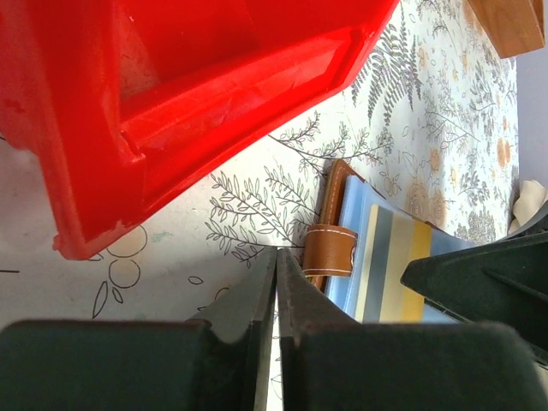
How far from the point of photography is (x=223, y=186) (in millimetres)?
137

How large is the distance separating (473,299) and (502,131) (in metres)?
0.40

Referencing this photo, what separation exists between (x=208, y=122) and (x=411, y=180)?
0.680ft

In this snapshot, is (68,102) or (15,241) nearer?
(68,102)

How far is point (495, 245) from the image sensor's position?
16.4cm

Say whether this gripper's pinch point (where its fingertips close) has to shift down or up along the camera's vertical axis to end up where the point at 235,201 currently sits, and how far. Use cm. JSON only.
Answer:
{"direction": "up", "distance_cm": 2.2}

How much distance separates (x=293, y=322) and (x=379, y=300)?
12.4 cm

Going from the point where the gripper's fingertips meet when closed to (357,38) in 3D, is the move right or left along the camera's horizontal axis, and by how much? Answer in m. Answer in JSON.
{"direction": "right", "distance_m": 0.027}

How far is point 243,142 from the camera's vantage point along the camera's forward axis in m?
0.10

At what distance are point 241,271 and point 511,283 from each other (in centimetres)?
11.8

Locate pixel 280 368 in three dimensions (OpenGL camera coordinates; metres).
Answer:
(0.001, -0.021, -0.047)

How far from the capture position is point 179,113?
0.243 ft

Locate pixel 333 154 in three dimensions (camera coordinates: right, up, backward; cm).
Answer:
(3.1, 2.6, -18.9)

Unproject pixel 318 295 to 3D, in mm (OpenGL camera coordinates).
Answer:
(11, -23, -93)

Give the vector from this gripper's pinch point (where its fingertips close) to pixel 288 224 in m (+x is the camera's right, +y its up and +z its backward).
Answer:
(0.006, 0.012, -0.013)

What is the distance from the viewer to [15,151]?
3.59 inches

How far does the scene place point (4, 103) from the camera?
0.266ft

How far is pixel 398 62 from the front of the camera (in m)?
0.25

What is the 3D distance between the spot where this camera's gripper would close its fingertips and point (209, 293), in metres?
0.03

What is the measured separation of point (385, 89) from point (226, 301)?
0.20m

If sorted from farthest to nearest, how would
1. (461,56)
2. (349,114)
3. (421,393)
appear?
(461,56) → (349,114) → (421,393)

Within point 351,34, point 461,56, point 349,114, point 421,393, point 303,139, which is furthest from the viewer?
point 461,56

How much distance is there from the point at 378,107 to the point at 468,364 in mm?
215

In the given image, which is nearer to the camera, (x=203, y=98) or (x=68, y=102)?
(x=68, y=102)

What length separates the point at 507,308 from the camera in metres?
0.16

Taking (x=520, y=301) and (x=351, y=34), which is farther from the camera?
(x=520, y=301)

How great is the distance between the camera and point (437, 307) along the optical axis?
0.20 metres
